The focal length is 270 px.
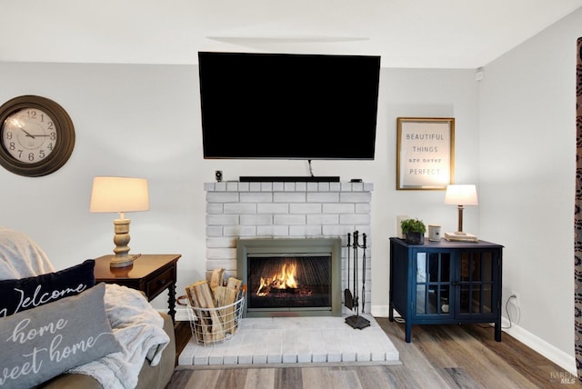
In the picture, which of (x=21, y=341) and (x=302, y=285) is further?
(x=302, y=285)

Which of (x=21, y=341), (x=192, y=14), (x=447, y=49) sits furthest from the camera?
(x=447, y=49)

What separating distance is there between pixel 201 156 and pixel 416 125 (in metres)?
1.96

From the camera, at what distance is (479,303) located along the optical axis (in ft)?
6.68

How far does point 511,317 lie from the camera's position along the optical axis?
2.17m

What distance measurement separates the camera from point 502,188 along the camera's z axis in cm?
226

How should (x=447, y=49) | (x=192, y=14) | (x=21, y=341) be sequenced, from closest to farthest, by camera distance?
(x=21, y=341)
(x=192, y=14)
(x=447, y=49)

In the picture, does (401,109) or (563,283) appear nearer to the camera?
(563,283)

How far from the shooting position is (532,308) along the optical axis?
2.00 m

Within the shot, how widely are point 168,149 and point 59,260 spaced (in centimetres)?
135

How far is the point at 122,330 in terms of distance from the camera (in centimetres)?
113

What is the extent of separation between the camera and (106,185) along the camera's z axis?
5.87 ft

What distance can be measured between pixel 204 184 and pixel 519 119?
2592 mm

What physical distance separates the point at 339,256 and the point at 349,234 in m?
0.21

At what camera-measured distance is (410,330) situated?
2.04 metres

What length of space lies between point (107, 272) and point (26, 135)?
1.55 m

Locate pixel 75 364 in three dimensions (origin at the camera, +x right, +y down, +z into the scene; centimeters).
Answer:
(-76, 60, 95)

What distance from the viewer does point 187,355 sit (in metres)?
1.79

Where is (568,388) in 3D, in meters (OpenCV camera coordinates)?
(1.61, 1.13, 1.56)

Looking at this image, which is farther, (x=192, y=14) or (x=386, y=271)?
(x=386, y=271)

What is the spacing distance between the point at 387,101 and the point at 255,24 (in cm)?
131

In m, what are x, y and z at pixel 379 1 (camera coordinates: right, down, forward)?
(0.53, -1.16, 1.61)

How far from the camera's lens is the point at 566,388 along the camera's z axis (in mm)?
1562
